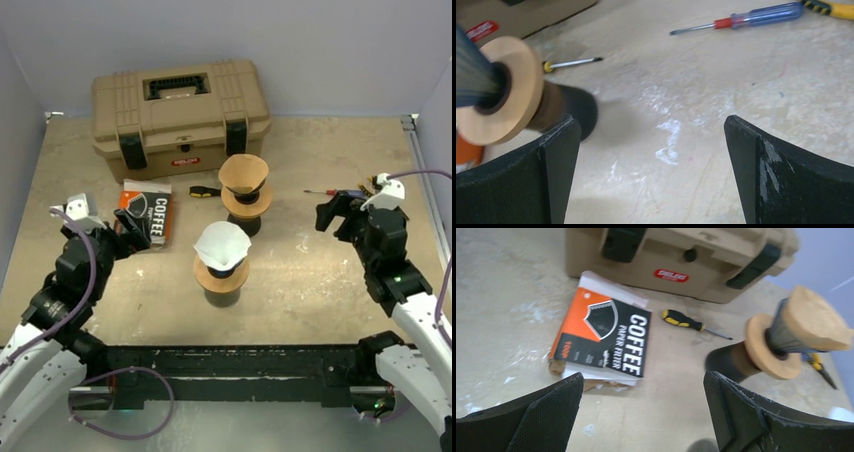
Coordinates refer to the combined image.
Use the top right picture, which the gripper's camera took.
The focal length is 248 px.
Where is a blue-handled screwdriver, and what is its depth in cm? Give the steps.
Location: (758, 16)
Opposite edges: (670, 34), (803, 9)
Apparent span = √((803 - 670)² + (34 - 9)²) = 135 px
Actual span ≈ 16.9 cm
Distance from the camera = focal length × actual span / apparent span = 248 × 16.9 / 135 = 31.0 cm
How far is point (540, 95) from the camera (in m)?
0.260
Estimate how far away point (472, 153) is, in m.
0.421
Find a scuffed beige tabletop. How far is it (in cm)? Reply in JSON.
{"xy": [701, 148], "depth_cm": 30.9}
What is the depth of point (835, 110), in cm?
26.7
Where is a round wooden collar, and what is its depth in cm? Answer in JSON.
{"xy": [499, 97], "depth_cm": 25.2}
